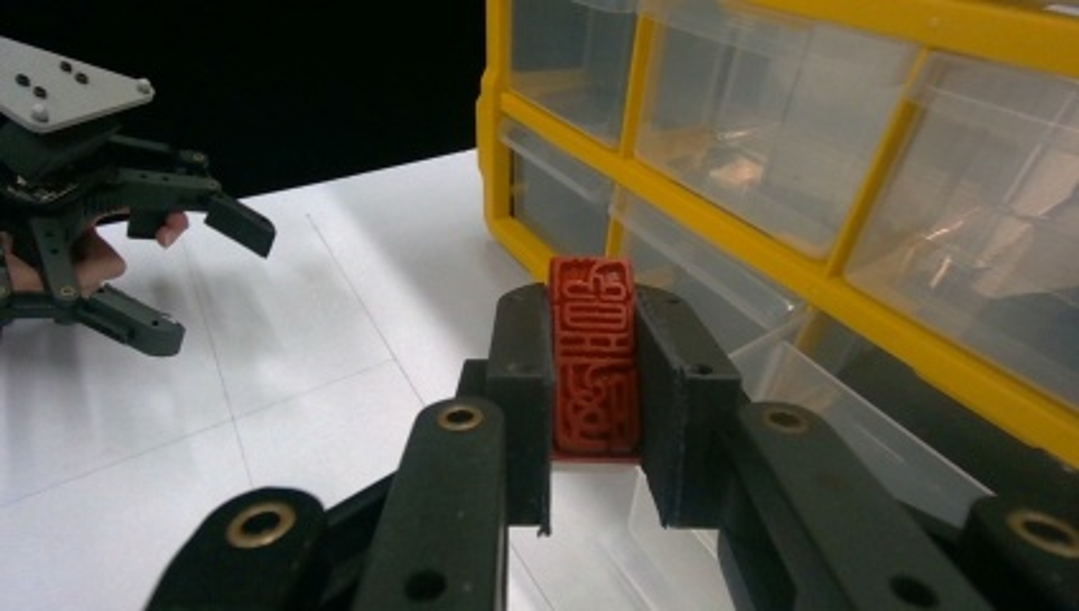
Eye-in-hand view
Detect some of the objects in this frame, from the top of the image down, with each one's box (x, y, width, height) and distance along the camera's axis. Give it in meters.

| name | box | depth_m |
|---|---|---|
| yellow drawer organizer | [476, 0, 603, 466] | 0.175 |
| clear plastic drawer | [636, 0, 280, 257] | 0.209 |
| clear plastic drawer | [509, 0, 127, 145] | 0.300 |
| clear plastic drawer | [847, 53, 232, 357] | 0.165 |
| clear plastic drawer | [501, 120, 112, 135] | 0.361 |
| clear plastic drawer | [611, 191, 193, 160] | 0.237 |

